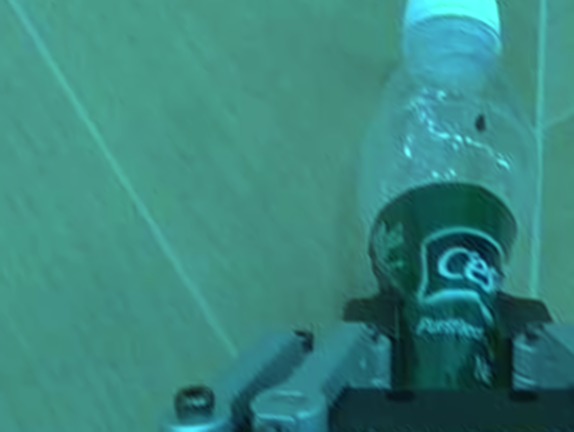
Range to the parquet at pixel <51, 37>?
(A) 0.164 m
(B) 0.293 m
B
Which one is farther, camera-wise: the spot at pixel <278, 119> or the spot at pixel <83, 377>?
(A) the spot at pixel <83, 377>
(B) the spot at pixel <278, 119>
B
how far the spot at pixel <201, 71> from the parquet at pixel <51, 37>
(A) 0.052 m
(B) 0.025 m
A
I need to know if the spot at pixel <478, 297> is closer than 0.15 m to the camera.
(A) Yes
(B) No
B
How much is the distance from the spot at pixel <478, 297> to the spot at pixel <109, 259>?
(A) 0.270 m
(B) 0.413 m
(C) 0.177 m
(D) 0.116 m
D
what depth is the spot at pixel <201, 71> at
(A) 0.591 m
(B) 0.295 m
B
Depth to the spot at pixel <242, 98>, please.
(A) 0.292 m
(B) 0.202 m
A
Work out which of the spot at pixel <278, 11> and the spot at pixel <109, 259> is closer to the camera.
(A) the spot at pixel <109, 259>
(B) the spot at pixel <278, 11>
A
